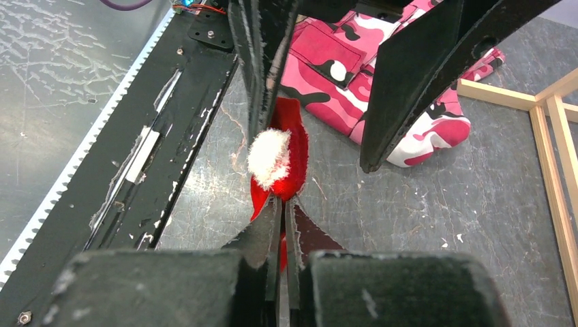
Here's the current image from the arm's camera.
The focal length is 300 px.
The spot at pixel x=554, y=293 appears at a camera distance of 36 centimeters.
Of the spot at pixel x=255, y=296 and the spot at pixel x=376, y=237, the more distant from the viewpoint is the spot at pixel x=376, y=237.
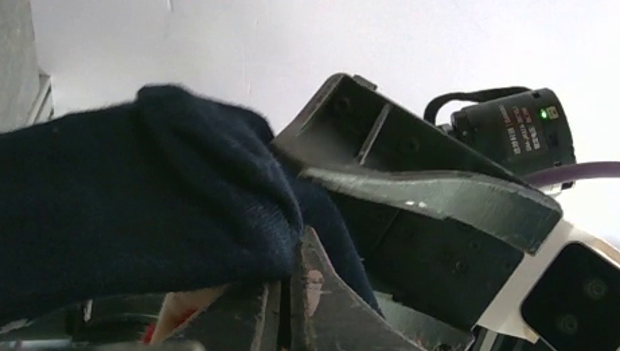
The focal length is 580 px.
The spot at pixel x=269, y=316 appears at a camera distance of 9 centimeters.
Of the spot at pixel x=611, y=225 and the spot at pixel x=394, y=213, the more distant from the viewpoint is the spot at pixel x=611, y=225.
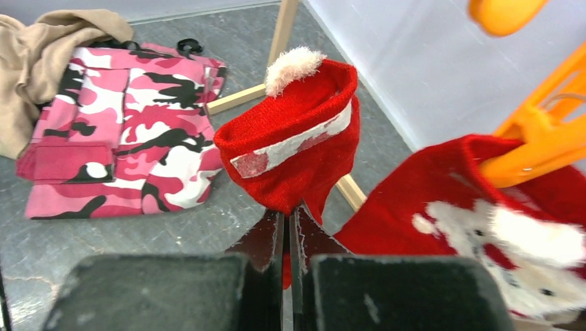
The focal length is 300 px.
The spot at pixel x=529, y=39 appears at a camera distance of 42 centimeters.
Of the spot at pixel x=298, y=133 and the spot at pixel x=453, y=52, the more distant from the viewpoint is the spot at pixel x=453, y=52.
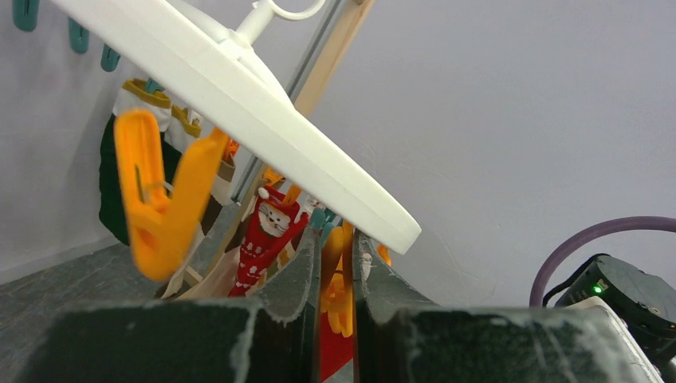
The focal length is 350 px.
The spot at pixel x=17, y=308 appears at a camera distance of 47 centimeters.
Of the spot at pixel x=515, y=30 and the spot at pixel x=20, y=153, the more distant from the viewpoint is the spot at pixel x=515, y=30.
